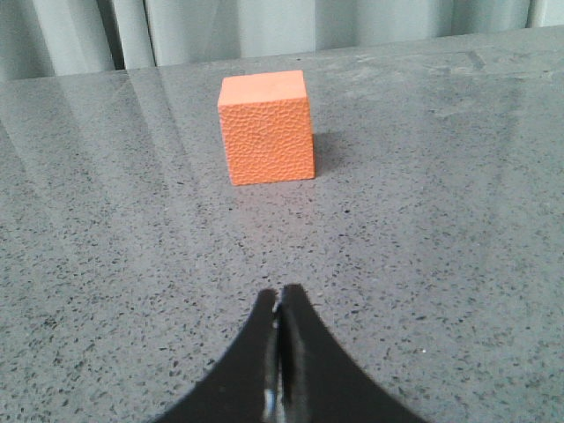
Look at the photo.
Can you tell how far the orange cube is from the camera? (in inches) 10.8 inches
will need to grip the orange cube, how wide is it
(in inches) 2.4 inches
